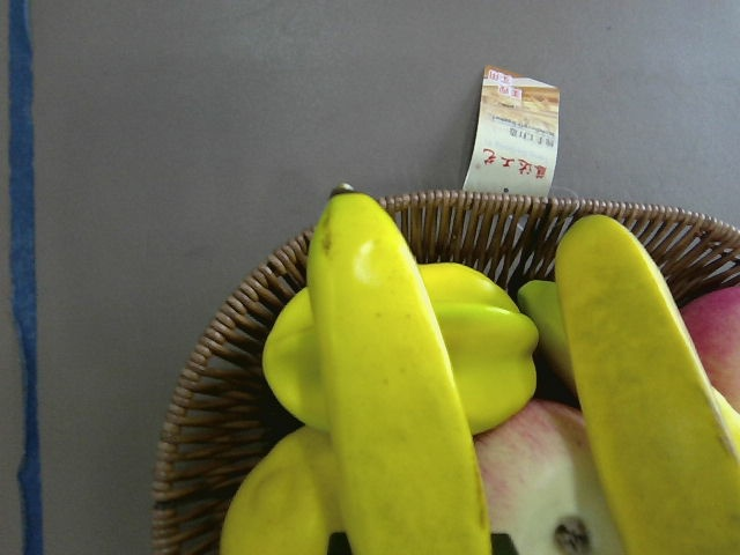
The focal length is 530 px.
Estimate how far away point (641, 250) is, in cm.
18.6
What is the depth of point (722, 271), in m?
0.250
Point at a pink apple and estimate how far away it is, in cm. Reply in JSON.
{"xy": [546, 500], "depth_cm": 17.3}
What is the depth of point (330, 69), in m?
0.259
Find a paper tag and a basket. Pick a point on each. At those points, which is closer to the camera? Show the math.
Paper tag: at (515, 150), depth ~ 26.1 cm
Basket: at (224, 421), depth ~ 20.3 cm
Compare the depths: 20.3 < 26.1
Answer: basket
